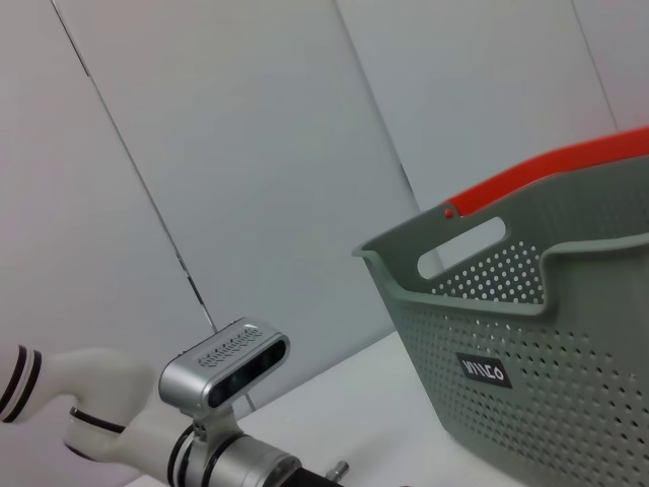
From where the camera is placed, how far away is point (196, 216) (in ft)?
2.844

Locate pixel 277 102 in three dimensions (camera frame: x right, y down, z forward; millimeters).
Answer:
(-78, -207, 894)

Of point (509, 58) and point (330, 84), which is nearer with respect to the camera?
point (509, 58)

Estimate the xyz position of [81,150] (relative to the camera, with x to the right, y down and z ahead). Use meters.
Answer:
(-0.330, -0.125, 0.820)

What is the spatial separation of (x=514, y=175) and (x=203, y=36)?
1.571ft

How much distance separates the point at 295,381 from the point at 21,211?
1.442 ft

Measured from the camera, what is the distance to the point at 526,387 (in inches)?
15.50

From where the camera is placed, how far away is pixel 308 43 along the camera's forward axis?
0.904 metres

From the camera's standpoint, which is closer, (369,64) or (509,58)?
(509,58)

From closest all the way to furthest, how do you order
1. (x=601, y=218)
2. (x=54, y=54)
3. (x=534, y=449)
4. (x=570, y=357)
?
(x=570, y=357), (x=534, y=449), (x=601, y=218), (x=54, y=54)

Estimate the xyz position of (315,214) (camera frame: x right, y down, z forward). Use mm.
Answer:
(-23, -46, 918)

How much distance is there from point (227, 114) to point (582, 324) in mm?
659

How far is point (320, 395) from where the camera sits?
0.822 meters

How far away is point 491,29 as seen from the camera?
0.712 metres

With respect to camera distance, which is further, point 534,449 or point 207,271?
point 207,271

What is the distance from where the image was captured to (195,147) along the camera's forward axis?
0.863m

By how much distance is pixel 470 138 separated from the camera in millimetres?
807

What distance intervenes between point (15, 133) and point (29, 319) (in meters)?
0.240

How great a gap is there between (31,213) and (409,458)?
1.862ft

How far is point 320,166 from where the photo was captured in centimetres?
91.7

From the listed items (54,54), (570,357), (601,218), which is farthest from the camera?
(54,54)

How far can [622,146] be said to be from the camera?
56.5cm
